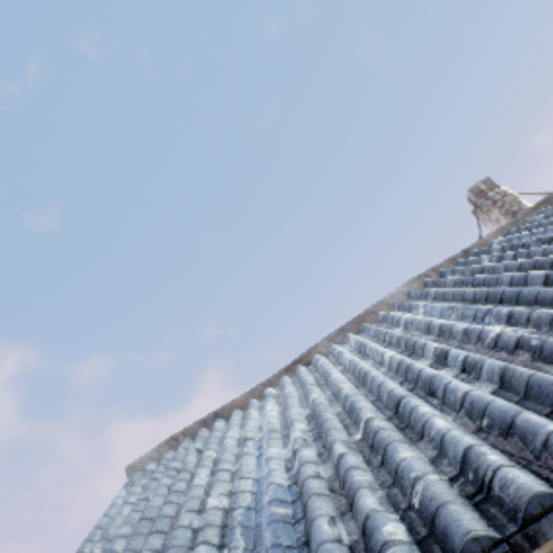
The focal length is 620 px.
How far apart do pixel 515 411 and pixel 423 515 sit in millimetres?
472

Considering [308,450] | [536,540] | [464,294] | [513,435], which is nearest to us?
[536,540]

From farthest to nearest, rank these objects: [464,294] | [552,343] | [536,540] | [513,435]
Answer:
1. [464,294]
2. [552,343]
3. [513,435]
4. [536,540]

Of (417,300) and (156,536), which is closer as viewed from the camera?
(156,536)

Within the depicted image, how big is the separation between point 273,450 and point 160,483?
4.65 feet

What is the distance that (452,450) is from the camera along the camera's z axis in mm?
2047

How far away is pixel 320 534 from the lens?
2.00 m

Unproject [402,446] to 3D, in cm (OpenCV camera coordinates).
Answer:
(49, 66, 233)

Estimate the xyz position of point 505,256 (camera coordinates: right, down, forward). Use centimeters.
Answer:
(179, -14, 480)

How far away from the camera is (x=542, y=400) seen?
2065 millimetres

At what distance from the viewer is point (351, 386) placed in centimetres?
395

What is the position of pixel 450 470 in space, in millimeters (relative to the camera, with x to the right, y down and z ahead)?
(581, 650, 2005)

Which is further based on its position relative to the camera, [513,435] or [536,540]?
[513,435]

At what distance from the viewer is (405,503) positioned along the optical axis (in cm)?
198

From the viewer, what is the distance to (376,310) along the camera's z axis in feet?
19.9

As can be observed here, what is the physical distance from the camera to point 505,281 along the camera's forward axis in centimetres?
400

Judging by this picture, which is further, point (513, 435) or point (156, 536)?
point (156, 536)

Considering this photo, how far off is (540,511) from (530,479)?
0.11 metres

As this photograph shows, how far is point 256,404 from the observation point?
5.70m

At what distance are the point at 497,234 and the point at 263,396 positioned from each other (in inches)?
110

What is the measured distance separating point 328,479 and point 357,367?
64.5 inches

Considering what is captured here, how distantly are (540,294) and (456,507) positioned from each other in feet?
5.93

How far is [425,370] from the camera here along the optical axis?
10.1ft
